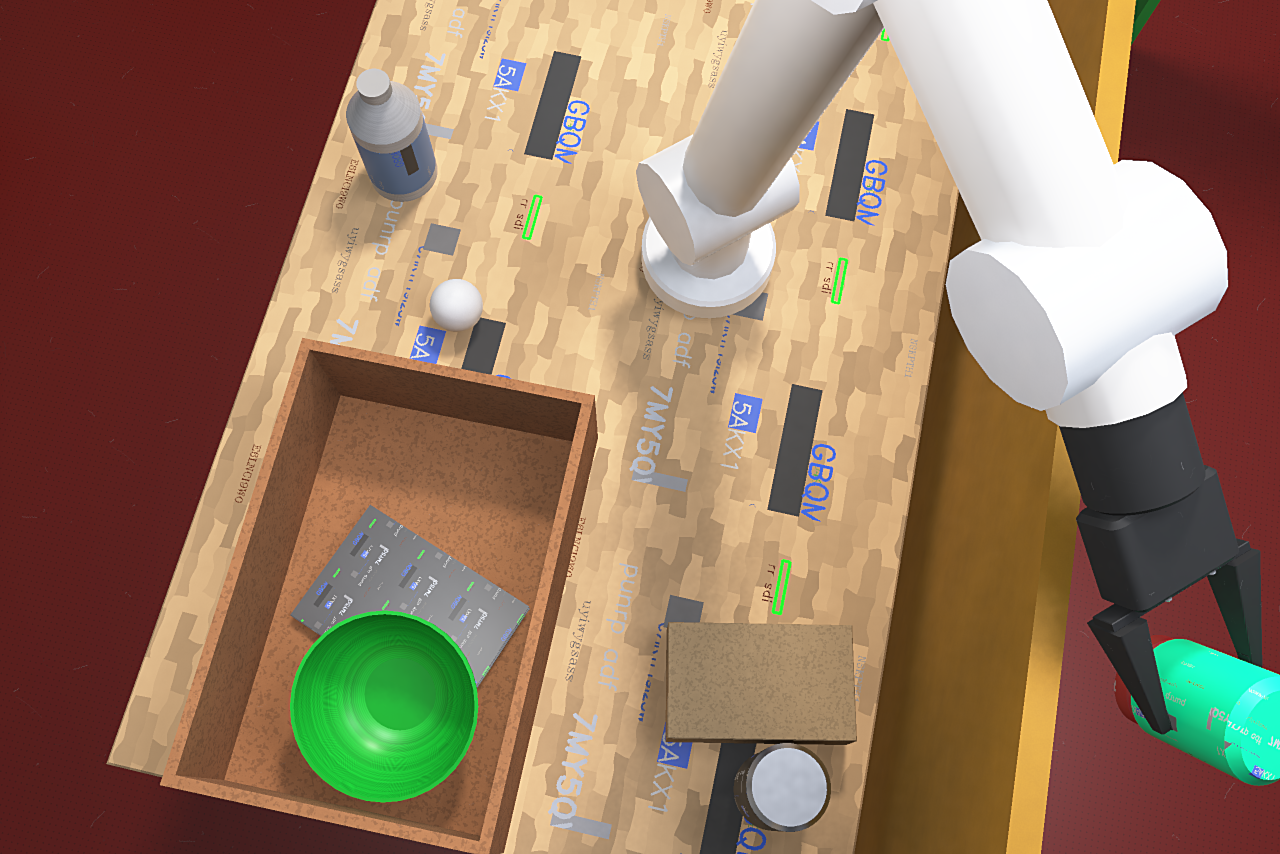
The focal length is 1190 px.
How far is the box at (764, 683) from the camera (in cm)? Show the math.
Physical size ≈ 15.9 cm
Edges: (666, 682), (854, 685)
Size in pixels = √((854 − 666)² + (685 − 682)²) = 188 px
Depth = focal length × physical size ÷ size in pixels = 1190 × 15.9 ÷ 188 = 100.6 cm
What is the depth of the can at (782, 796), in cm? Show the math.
Physical size ≈ 6.5 cm
Edges: (782, 743), (782, 831)
Size in pixels = 831 − 743 = 88 px
Depth = focal length × physical size ÷ size in pixels = 1190 × 6.5 ÷ 88 = 87.9 cm
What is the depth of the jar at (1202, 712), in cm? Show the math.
Physical size ≈ 6.3 cm
Edges: (1187, 753), (1225, 654)
Size in pixels = √((1225 − 1187)² + (753 − 654)²) = 106 px
Depth = focal length × physical size ÷ size in pixels = 1190 × 6.3 ÷ 106 = 70.7 cm
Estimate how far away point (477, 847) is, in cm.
90.2
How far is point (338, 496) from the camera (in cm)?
110.8
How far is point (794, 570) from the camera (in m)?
1.093
